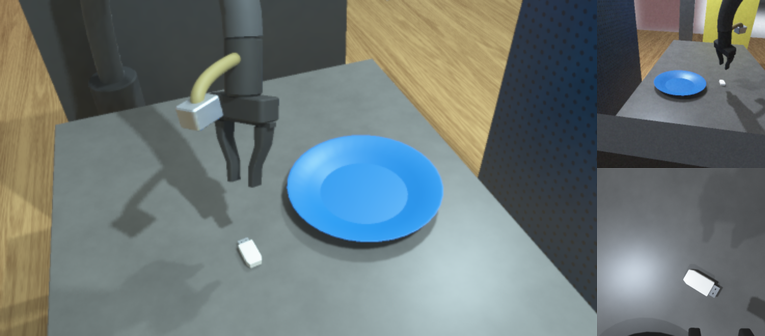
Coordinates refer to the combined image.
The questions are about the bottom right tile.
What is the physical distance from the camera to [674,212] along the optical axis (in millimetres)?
232

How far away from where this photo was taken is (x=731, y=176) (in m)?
0.221

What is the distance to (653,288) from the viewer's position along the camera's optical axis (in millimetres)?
228

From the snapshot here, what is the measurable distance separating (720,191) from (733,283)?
0.122 metres

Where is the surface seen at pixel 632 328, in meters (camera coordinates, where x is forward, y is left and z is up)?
(0.229, 0.068, -0.107)

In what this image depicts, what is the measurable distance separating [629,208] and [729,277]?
0.173 m

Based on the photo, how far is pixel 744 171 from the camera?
21.9 cm

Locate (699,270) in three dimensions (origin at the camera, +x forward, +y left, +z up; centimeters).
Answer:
(21.9, -2.4, -2.4)

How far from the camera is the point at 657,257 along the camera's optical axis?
0.231 m

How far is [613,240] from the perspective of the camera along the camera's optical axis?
24.5cm

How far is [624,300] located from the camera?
23.5 centimetres

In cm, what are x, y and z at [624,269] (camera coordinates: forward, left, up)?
(23.8, 8.3, -2.5)

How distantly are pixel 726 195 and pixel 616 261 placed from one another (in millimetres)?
180

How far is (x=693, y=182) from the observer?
230 millimetres

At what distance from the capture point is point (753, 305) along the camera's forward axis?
0.204m
